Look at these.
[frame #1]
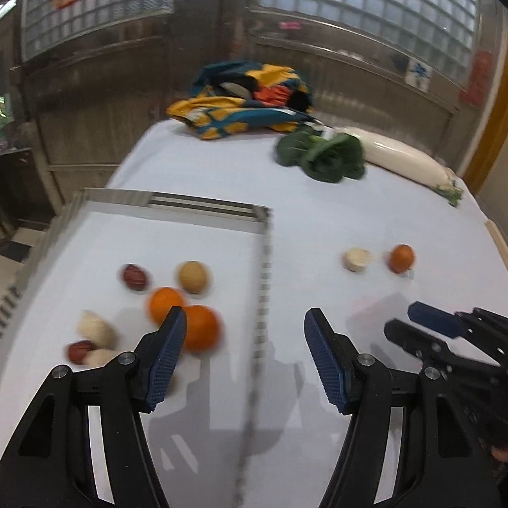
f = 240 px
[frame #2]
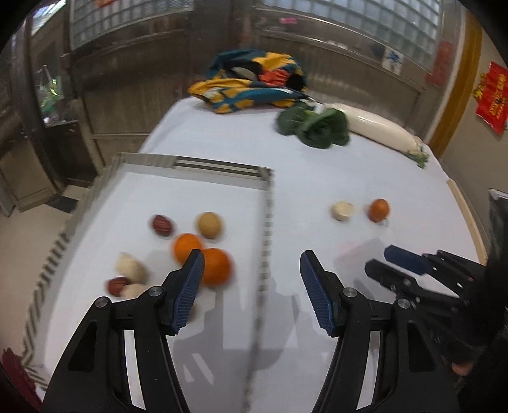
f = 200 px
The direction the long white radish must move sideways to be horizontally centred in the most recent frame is left.
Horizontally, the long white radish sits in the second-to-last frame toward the right.
